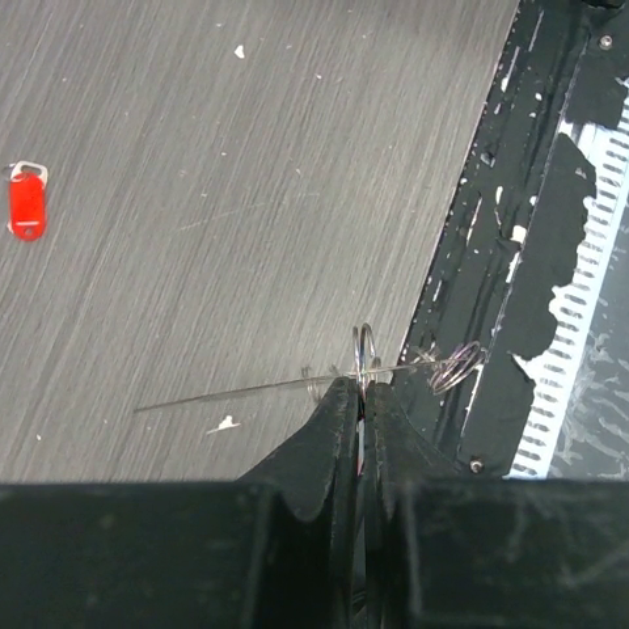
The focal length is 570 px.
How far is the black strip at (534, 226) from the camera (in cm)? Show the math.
Real size ~ 10.2 cm
Opposite edges: (453, 199), (580, 241)
Apparent size = sqrt((580 - 453)**2 + (241 - 199)**2) = 134 px
Distance from the camera = focal length * real size / apparent size = 570 * 10.2 / 134 = 43.4 cm
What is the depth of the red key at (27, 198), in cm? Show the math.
Real size ~ 5.7 cm
Opposite edges: (26, 240), (28, 163)
Apparent size = sqrt((28 - 26)**2 + (240 - 163)**2) = 77 px
Distance from the camera = focal length * real size / apparent size = 570 * 5.7 / 77 = 42.2 cm
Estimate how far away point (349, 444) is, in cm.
9.6
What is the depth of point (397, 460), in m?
0.087
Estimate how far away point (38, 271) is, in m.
0.399
